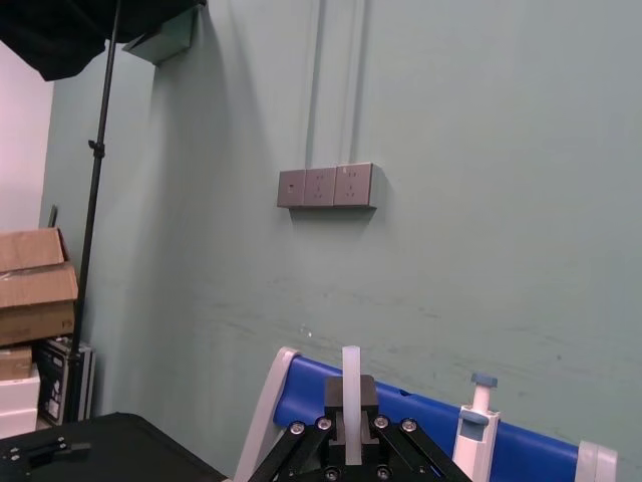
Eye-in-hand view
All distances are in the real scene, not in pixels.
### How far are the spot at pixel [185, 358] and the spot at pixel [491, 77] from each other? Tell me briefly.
That's roughly 1.100 meters.

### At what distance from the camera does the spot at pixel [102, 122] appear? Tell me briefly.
Roughly 1.058 meters.

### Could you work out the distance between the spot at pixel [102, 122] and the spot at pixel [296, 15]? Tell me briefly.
approx 0.589 meters

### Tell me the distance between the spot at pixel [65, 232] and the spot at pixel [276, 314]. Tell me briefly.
About 1.583 meters.

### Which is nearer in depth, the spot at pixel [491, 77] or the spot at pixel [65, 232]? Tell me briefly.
the spot at pixel [491, 77]

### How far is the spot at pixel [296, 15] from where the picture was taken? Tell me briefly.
1.014 meters from the camera.

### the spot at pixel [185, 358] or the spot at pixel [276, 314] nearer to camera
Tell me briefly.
The spot at pixel [276, 314] is closer to the camera.

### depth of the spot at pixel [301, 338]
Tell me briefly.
Around 0.917 meters.

